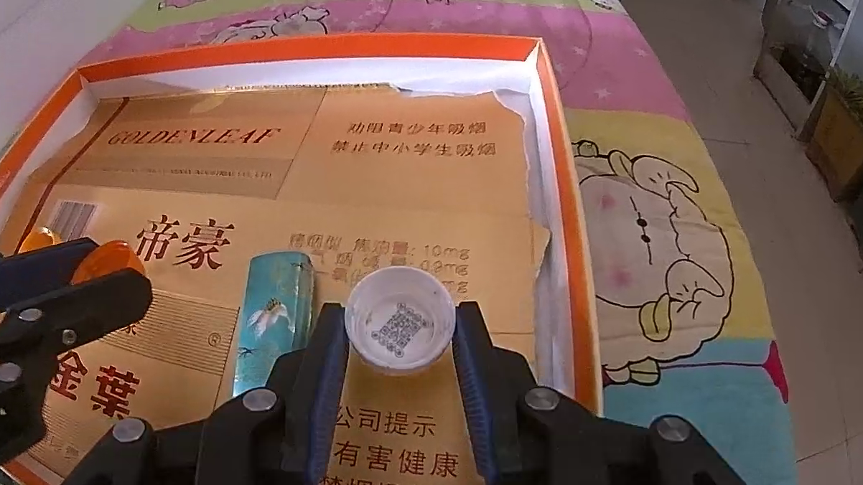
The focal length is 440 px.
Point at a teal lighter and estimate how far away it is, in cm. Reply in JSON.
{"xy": [281, 278], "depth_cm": 14.0}
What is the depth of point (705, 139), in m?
0.935
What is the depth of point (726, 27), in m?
1.343
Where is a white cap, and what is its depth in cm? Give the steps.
Pixel: (397, 313)
Endpoints: (399, 266), (399, 373)
Size in the image = 373 − 266 = 107 px
True size ≈ 3.0 cm
Depth = focal length × true size / size in the image = 440 × 3.0 / 107 = 12.3 cm
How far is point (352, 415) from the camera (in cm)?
12.4
